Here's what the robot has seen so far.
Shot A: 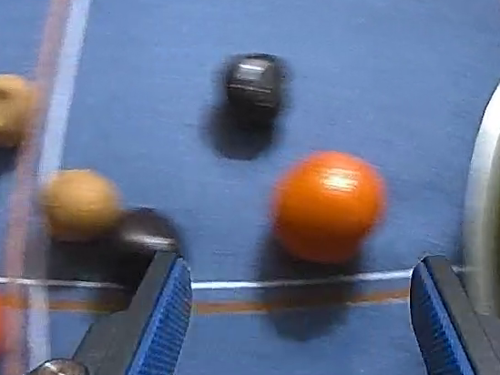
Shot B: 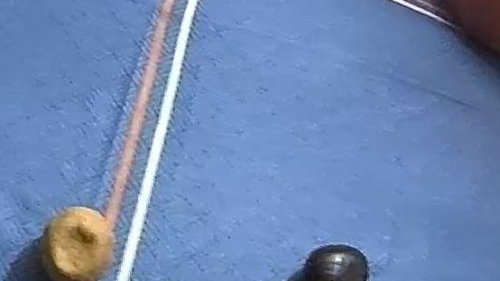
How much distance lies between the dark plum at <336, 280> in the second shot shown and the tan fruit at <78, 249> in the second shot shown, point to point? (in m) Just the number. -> 0.088
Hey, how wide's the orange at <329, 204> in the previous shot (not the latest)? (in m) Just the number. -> 0.034
